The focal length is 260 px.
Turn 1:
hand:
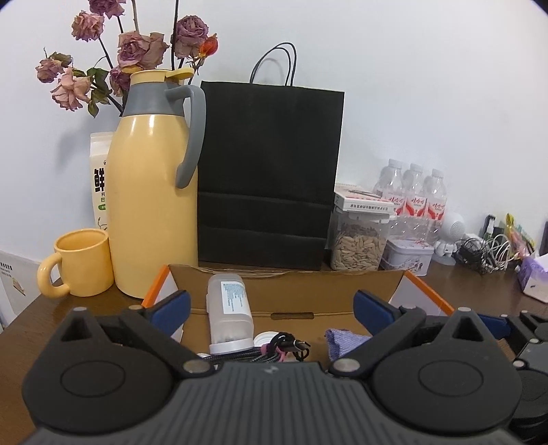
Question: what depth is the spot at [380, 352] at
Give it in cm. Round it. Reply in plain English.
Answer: The camera is 6 centimeters from the spot at [380, 352].

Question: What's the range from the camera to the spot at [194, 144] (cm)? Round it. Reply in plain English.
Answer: 27 centimeters or so.

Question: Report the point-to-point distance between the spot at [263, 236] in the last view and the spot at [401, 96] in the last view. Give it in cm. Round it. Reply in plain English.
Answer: My estimate is 45 centimeters.

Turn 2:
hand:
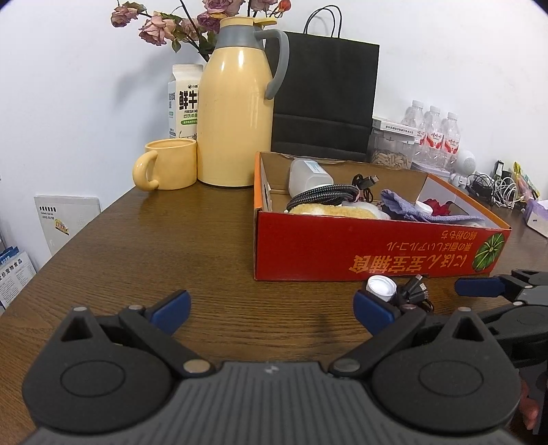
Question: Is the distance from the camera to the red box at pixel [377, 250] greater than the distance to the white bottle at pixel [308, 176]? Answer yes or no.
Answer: no

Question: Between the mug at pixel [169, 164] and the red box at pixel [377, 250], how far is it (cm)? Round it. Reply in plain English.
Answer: Best guess: 35 centimeters.

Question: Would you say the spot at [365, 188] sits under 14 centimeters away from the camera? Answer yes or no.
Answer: no

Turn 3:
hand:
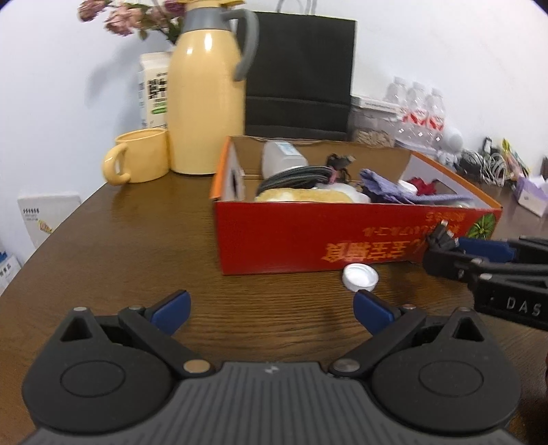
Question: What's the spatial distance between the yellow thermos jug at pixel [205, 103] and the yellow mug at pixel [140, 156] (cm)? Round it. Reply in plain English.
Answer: Best guess: 13 centimeters.

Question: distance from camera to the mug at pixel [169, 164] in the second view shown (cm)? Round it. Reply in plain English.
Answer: That's 40 centimeters.

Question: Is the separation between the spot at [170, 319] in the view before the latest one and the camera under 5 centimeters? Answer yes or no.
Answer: no

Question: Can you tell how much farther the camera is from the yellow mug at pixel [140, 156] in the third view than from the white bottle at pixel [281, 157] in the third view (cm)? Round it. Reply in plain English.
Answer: Around 5 centimeters, I think.

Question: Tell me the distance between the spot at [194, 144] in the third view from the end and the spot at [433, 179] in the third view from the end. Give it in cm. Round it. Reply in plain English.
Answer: Somewhere around 54 centimeters.

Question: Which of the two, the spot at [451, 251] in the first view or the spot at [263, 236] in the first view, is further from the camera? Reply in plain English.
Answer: The spot at [451, 251] in the first view is farther.

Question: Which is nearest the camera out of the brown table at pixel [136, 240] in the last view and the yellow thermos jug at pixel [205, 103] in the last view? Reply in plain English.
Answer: The closer one is the brown table.

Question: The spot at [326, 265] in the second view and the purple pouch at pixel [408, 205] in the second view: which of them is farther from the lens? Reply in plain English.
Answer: It would be the purple pouch at pixel [408, 205] in the second view.

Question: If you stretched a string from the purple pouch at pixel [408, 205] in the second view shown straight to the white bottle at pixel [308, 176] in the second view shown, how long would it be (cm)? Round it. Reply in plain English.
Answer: Somewhere around 13 centimeters.

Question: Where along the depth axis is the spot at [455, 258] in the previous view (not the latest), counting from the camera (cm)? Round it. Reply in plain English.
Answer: 23 centimeters or so.

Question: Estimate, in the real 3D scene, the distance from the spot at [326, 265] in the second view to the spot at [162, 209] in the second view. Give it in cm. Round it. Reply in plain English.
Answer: I get 25 centimeters.

